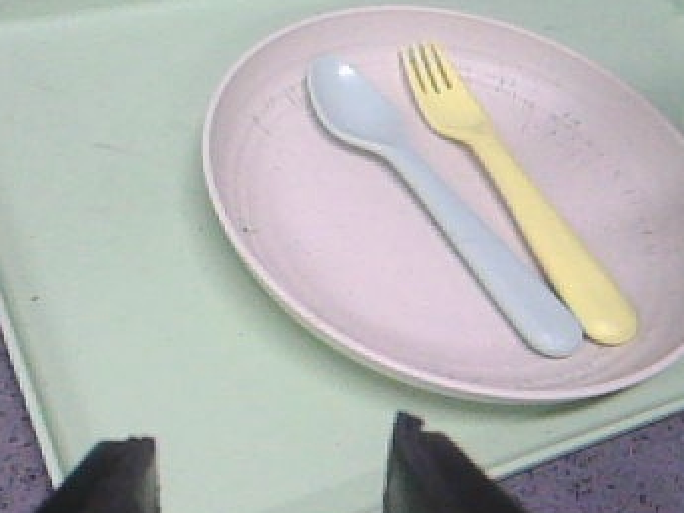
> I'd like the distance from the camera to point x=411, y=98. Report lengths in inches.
That's 17.0 in.
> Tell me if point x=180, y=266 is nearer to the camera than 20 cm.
No.
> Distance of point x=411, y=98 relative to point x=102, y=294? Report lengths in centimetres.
Around 17.1 cm, point to point.
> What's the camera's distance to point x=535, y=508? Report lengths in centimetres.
Depth: 32.1 cm.
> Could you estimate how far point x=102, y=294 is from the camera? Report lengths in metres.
Around 0.335 m.
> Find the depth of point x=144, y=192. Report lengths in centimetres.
36.9 cm, roughly.
